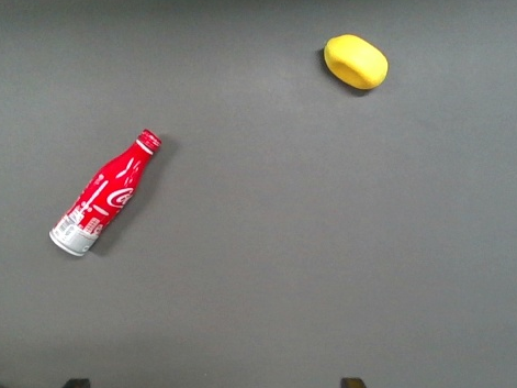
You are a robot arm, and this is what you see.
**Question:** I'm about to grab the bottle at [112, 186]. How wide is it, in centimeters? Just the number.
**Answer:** 5.0

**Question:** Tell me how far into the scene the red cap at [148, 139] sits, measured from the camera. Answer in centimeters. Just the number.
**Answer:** 53.7

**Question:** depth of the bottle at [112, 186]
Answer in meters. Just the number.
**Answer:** 0.530

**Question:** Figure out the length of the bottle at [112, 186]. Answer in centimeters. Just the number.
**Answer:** 18.7

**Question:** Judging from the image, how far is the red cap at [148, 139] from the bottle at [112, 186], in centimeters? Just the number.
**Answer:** 7.5

